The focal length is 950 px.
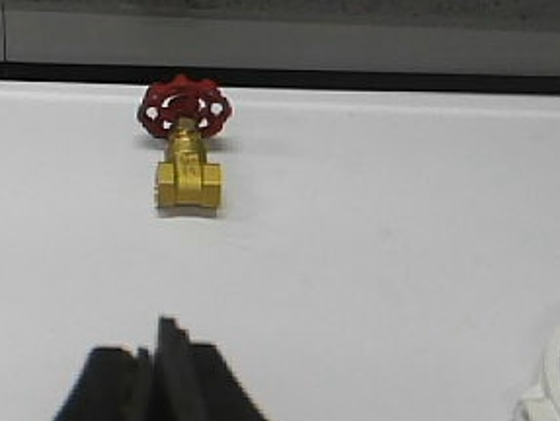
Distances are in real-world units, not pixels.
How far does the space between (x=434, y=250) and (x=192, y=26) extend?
199mm

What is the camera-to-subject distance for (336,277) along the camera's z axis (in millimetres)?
488

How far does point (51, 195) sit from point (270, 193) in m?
0.120

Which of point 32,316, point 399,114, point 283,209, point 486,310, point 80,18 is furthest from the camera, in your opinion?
point 399,114

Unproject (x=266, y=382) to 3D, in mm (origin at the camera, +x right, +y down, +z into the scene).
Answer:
(-6, 77, 432)

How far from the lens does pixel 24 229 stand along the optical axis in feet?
1.582

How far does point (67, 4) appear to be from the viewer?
557mm

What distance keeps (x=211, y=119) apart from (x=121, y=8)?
3.51 inches

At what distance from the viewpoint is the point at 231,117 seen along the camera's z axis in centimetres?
58.0

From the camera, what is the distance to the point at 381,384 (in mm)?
440

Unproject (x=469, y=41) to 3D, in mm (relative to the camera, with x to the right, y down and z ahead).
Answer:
(115, -104, 611)

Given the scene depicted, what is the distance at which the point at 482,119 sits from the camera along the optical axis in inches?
24.00

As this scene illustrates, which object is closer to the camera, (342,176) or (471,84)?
(342,176)

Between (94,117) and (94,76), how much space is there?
0.158 feet

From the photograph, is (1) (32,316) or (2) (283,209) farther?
(2) (283,209)

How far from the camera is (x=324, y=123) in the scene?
0.587 metres

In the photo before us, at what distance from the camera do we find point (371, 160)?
1.850ft

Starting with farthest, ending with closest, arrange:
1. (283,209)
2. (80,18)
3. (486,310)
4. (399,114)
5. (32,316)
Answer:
1. (399,114)
2. (80,18)
3. (283,209)
4. (486,310)
5. (32,316)

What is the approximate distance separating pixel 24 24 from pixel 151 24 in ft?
0.252

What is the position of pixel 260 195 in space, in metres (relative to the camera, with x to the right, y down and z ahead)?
(-0.011, -0.008, 0.528)

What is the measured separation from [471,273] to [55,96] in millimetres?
263

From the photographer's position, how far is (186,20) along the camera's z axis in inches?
22.63

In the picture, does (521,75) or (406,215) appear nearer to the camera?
(406,215)
